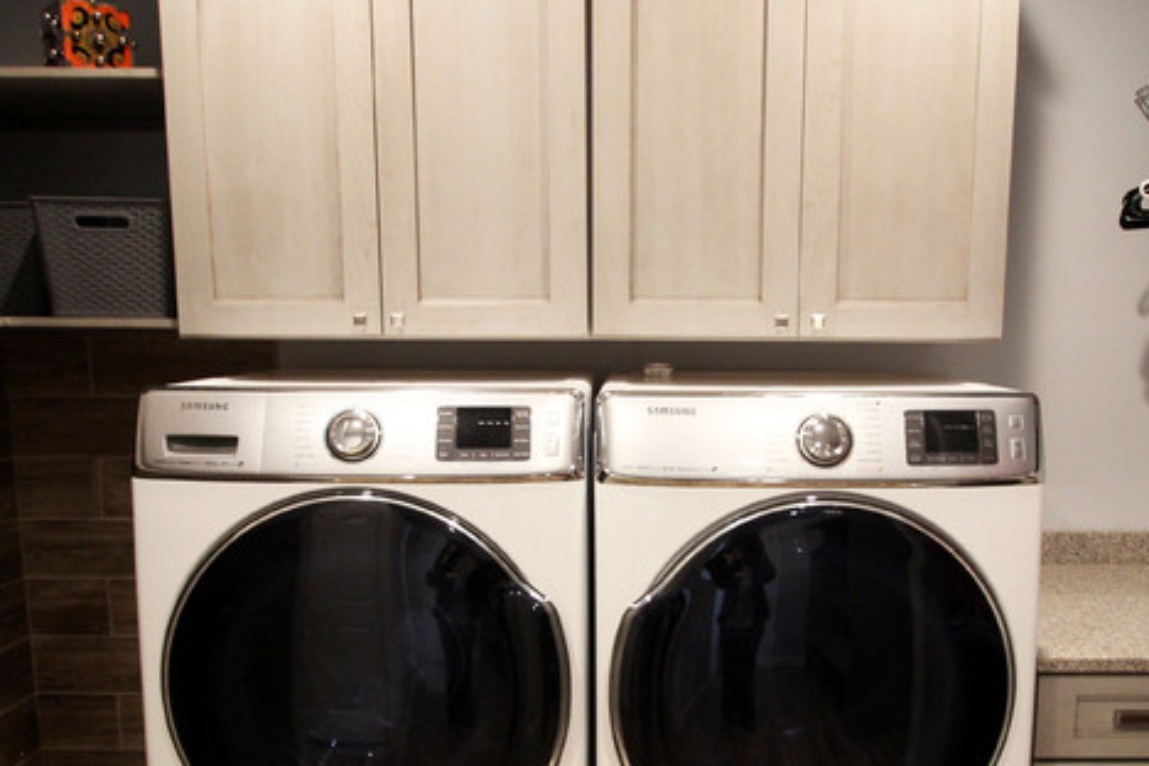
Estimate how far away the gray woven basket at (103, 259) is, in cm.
189.3
